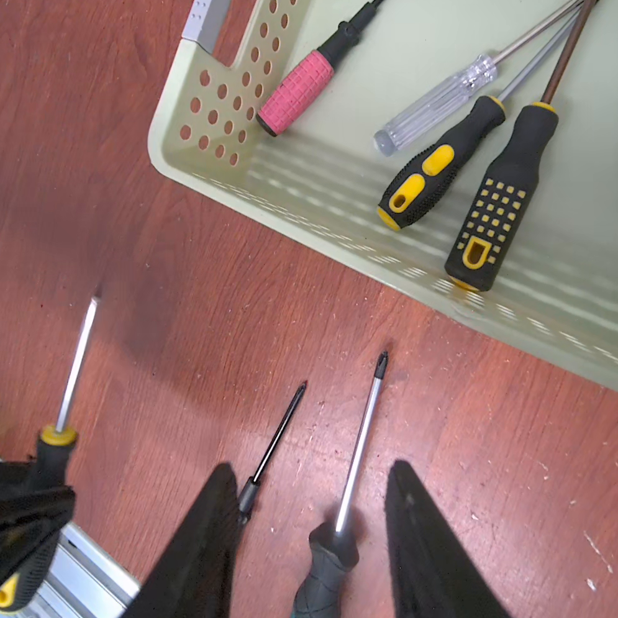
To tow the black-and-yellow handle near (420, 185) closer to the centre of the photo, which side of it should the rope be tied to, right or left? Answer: left
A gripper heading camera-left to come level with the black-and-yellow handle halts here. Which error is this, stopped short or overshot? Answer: overshot
